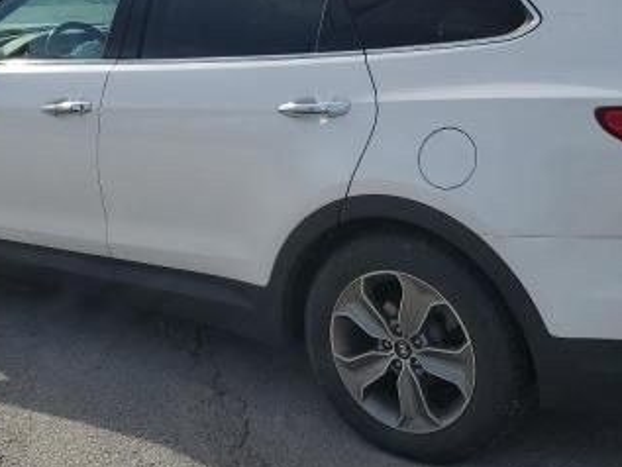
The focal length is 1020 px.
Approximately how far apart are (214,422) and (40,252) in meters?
1.16

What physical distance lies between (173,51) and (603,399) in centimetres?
204

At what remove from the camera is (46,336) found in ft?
15.5

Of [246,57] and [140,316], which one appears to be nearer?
[246,57]

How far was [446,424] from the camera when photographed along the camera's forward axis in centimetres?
333

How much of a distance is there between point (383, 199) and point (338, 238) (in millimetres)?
307

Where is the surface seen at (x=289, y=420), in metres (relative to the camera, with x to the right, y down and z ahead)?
(-0.08, 0.70, 3.83)

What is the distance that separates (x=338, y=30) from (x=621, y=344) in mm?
1403

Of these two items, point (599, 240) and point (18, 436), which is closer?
point (599, 240)

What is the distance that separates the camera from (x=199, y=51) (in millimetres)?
3837

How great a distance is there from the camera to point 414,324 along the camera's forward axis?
10.9 feet

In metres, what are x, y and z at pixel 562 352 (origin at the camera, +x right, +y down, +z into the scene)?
(0.74, 0.35, 3.02)

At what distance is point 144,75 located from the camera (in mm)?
3916

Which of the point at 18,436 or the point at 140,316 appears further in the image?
the point at 140,316

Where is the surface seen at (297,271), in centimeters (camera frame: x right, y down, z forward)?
(-5, 13, 358)

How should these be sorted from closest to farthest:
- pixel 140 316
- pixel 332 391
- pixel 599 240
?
1. pixel 599 240
2. pixel 332 391
3. pixel 140 316

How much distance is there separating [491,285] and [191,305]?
1.28 meters

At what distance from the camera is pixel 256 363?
14.3 ft

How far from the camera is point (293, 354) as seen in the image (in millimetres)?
4484

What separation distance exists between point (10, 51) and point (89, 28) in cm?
50

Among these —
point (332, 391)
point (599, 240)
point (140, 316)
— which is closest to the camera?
point (599, 240)

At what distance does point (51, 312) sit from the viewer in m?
5.06

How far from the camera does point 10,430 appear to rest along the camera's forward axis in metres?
3.79
